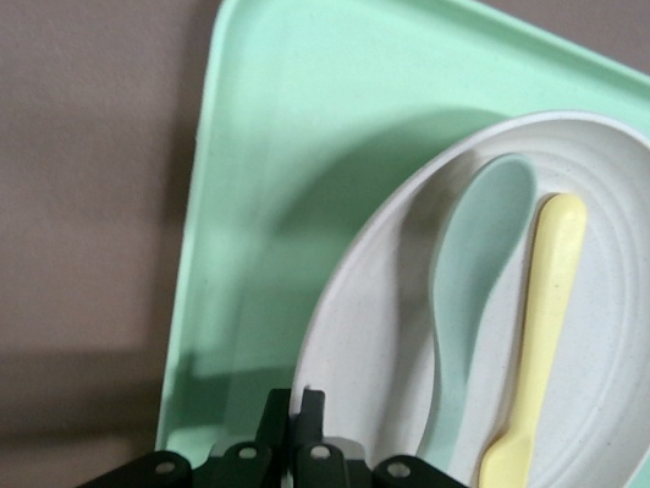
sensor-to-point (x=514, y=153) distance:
15 cm
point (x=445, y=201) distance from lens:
16 cm
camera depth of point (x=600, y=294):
20 cm
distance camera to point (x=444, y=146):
17 cm
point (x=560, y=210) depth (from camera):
17 cm
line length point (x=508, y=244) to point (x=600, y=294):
7 cm
